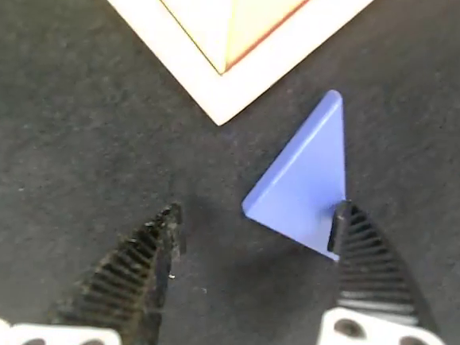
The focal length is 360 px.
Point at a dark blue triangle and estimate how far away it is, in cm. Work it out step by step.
Pixel: (295, 196)
Endpoints: (287, 235), (343, 122)
Span in pixels = √((343 - 287)² + (235 - 122)²) = 126 px
True span ≈ 4.6 cm
Distance = focal length · true span / span in pixels = 360 · 4.6 / 126 = 13.1 cm
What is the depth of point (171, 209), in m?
0.123
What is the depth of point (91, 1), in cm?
10.1
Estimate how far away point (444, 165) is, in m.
0.132
